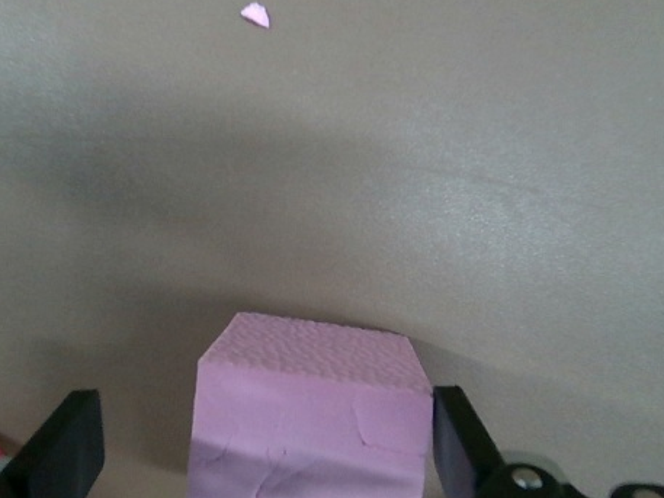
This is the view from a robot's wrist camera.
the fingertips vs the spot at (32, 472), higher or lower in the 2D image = higher
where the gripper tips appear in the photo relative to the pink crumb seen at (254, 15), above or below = below
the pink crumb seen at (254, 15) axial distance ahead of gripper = 0.047 m
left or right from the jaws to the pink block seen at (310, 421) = right
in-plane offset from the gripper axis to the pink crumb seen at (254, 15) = left: 0.007 m, then up: 0.117 m
